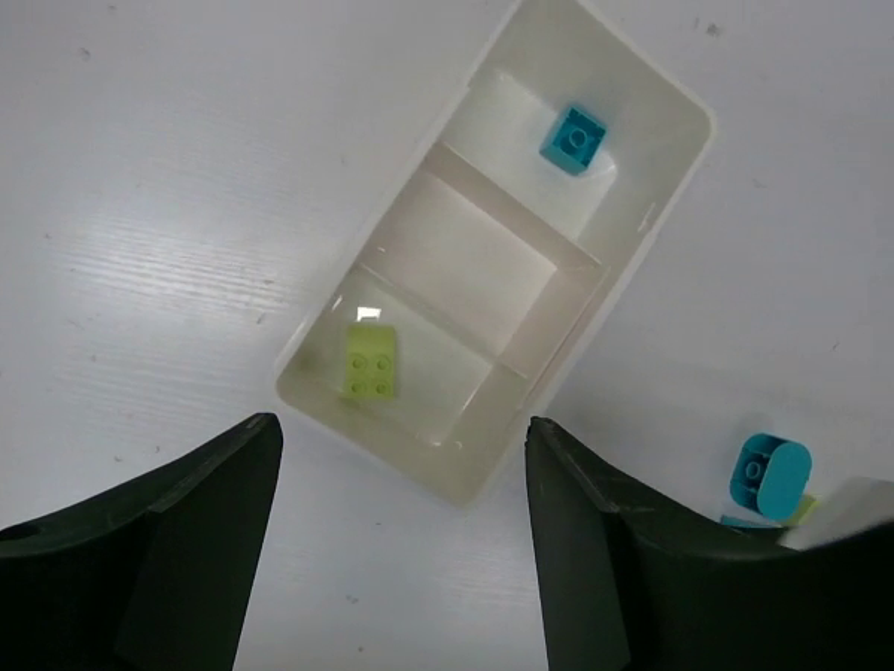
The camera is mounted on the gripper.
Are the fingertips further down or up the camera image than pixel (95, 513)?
up
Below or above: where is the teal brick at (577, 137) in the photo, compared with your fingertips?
above
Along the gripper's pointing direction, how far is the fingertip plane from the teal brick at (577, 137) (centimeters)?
29.6
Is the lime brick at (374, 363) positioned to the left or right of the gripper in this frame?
left
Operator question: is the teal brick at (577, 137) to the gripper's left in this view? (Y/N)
N
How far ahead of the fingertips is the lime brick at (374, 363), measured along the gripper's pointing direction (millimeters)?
163
